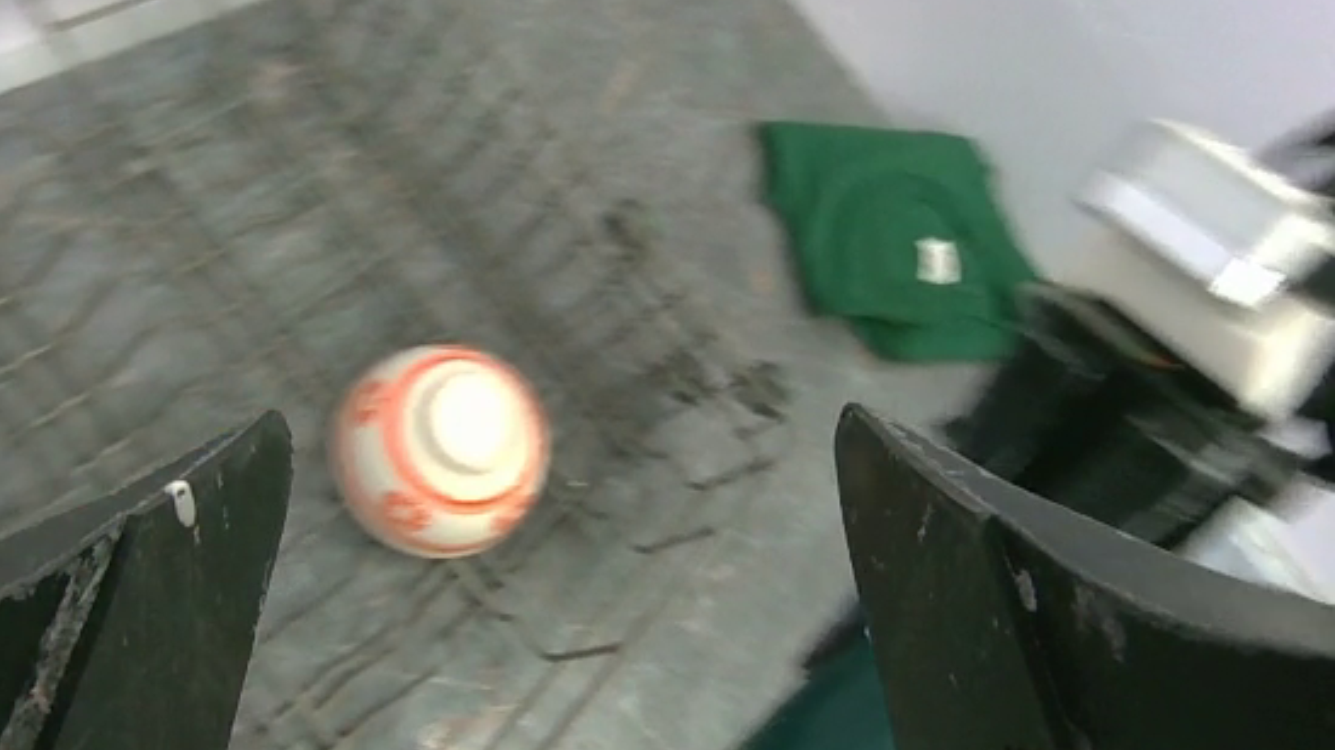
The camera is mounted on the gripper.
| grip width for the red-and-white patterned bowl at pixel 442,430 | 108 millimetres |
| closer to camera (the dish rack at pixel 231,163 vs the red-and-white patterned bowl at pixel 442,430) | the red-and-white patterned bowl |
